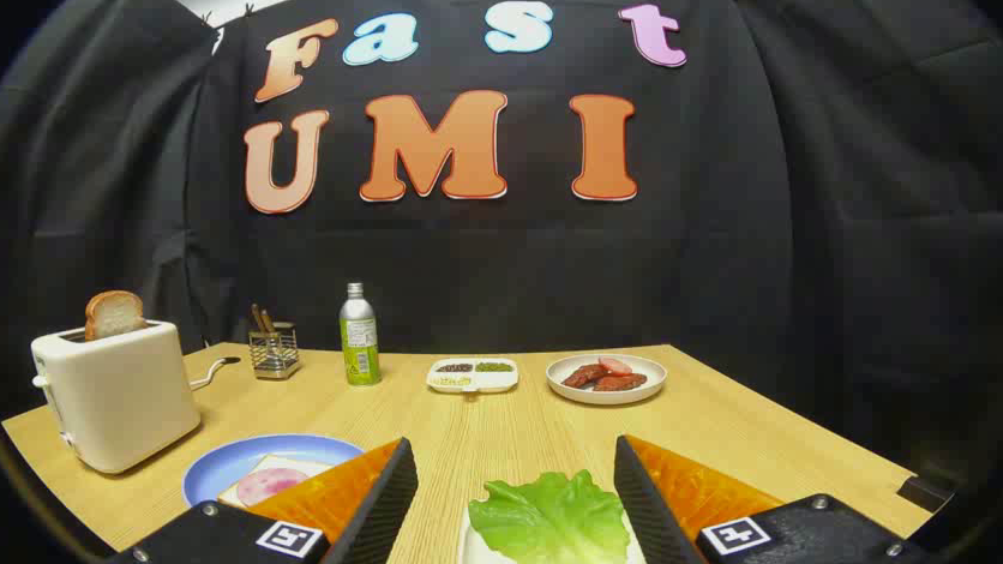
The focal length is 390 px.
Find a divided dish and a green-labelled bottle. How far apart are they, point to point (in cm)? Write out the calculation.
Divided dish: at (473, 375), depth ≈ 67.6 cm
Green-labelled bottle: at (359, 336), depth ≈ 63.0 cm
Difference in the image plane ≈ 20.9 cm
Depth difference = 67.6 − 63.0 = 4.6 cm
Distance = √(difference in the image plane² + depth difference²) = √(20.9² + 4.6²) = 21.4 cm
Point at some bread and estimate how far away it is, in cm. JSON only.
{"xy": [282, 468], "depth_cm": 29.2}
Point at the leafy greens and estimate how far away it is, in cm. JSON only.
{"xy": [558, 526], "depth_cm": 23.0}
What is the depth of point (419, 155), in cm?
89.4
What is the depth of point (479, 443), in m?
0.444
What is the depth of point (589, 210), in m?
0.905
